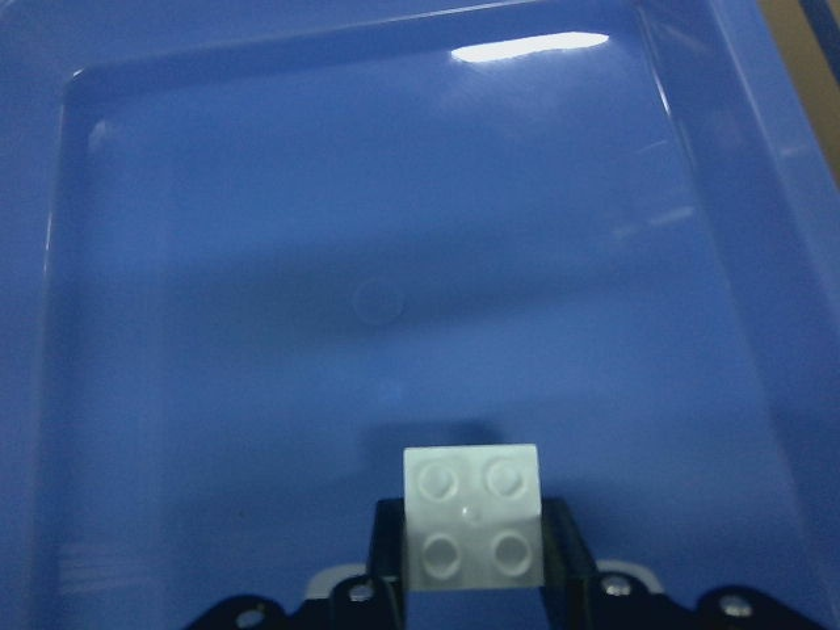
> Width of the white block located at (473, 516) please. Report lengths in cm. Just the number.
3.1
